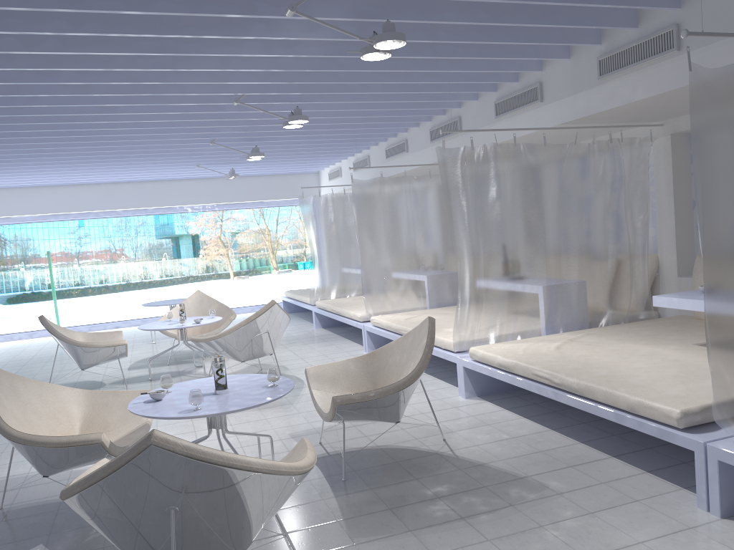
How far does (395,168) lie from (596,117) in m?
3.73

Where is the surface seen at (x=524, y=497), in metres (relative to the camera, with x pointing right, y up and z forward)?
(0.73, -1.03, 2.95)

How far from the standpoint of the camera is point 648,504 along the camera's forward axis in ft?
9.12

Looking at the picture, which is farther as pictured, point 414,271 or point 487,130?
point 414,271

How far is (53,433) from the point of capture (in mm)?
3388

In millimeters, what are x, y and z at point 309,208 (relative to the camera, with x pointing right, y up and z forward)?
(-801, 920, 8822)

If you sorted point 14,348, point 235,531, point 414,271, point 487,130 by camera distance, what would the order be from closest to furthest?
point 235,531
point 487,130
point 414,271
point 14,348

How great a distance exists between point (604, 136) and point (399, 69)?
2.35 meters

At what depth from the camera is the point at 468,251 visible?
4.69 meters

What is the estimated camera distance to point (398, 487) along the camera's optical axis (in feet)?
10.5

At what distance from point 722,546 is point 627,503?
1.49 ft

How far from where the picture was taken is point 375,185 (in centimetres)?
679

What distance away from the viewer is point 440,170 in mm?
4635

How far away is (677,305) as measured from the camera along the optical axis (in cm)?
374

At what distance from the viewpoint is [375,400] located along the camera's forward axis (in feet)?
10.7

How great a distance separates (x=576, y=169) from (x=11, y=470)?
14.7 feet

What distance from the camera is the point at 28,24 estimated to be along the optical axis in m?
3.27

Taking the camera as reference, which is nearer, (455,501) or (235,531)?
(235,531)

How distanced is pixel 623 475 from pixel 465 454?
84 centimetres

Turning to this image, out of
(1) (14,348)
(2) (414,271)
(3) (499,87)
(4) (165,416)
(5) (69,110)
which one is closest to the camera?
(4) (165,416)

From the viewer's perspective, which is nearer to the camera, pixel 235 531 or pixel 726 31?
pixel 235 531

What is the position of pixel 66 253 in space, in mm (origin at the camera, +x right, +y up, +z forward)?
(-5683, 400, 12015)

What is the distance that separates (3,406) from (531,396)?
3343 millimetres
